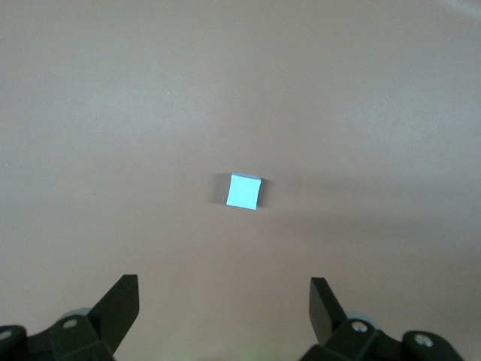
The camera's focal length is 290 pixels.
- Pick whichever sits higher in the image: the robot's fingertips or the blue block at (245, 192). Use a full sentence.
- In the image, the blue block at (245, 192) appears higher than the robot's fingertips.
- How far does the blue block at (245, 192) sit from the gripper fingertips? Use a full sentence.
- The gap between the jaw tips and the blue block at (245, 192) is about 41.0cm.
